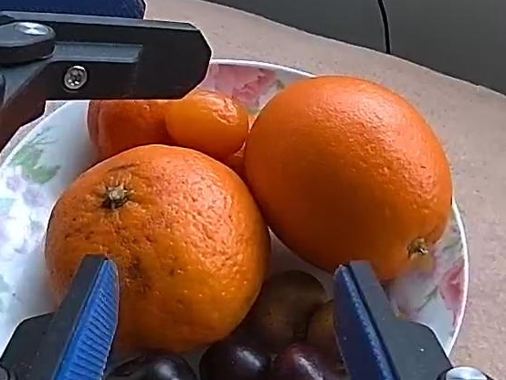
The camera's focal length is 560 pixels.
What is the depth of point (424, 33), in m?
0.429
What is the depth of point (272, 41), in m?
0.319
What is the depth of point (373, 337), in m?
0.090
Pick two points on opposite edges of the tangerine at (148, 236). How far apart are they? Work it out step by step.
Actual span ≈ 6.8 cm
Opposite edges: (79, 177), (244, 317)
Span in the image = sqrt((244 - 79)^2 + (317 - 177)^2) = 216 px
